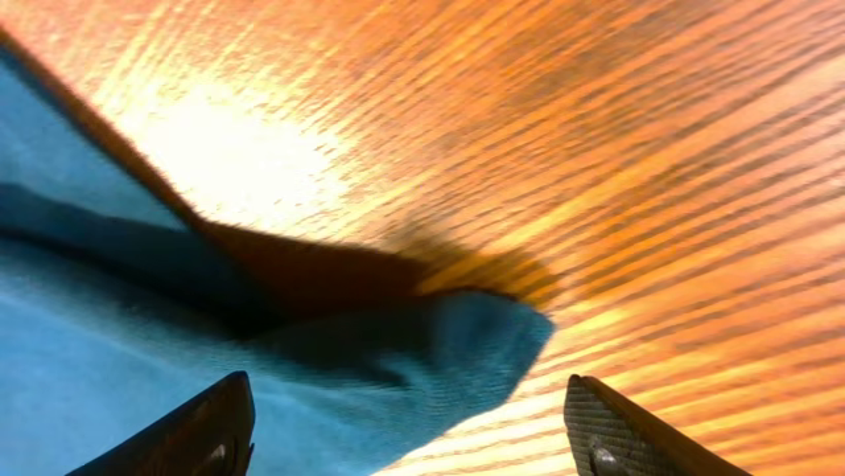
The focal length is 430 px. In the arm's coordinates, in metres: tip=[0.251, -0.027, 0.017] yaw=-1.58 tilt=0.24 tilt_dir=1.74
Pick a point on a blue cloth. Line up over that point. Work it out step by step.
Blue cloth: at (119, 284)
Going straight down, the gripper lands at: (439, 328)
Gap right in the picture ≈ -0.109 m
Gap up in the picture ≈ -0.005 m (as if seen from straight overhead; perspective puts the point's pixel above the landing spot)
Picture right, in the arm's axes = (cos(yaw), sin(yaw)) = (cos(-1.58), sin(-1.58)) = (-0.009, -1.000)
Picture up, in the arm's axes = (-sin(yaw), cos(yaw)) = (1.000, -0.009)
Move = gap right × picture right + gap up × picture up = -0.109 × (-0.009, -1.000) + (-0.005) × (1.000, -0.009) = (-0.004, 0.109) m
New position = tip + move = (0.251, -0.027) + (-0.004, 0.109) = (0.247, 0.082) m
Distance to move = √((-0.004)² + 0.109²) = 0.109 m
Lined up before the move (within 0.02 m)? 0.109 ≥ 0.02, so no
